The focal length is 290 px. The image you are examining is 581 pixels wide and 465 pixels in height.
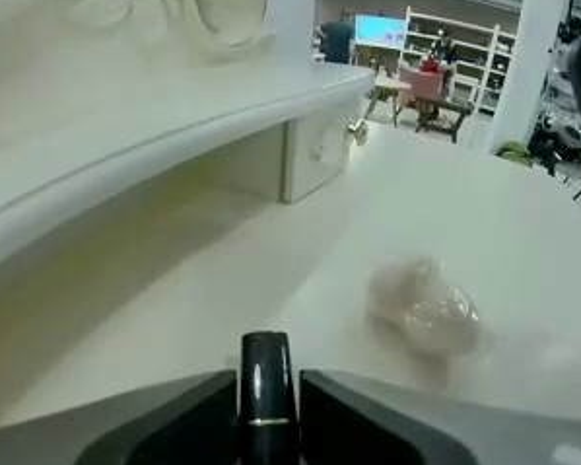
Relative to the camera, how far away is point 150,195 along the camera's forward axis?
0.224 m

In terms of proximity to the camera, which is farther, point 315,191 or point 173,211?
point 315,191

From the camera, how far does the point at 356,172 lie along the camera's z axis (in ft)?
0.949

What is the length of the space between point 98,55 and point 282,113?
0.130m

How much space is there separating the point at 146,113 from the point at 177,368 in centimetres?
11.6

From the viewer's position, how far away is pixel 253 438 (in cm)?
9.1

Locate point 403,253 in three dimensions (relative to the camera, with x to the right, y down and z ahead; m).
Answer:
(0.077, 0.015, 0.196)

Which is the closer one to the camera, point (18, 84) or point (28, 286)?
point (18, 84)

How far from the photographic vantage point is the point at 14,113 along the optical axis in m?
0.114

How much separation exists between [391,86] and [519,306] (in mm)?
3334

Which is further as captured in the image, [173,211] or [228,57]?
[228,57]

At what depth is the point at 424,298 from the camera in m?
0.123

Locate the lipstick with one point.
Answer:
[265, 397]

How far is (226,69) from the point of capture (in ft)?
0.777

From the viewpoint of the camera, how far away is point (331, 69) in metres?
0.275

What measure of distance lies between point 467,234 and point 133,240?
0.251 m

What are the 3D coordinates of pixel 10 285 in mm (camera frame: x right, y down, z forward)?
(-171, 34, 135)

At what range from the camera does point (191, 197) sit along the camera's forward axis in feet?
0.748
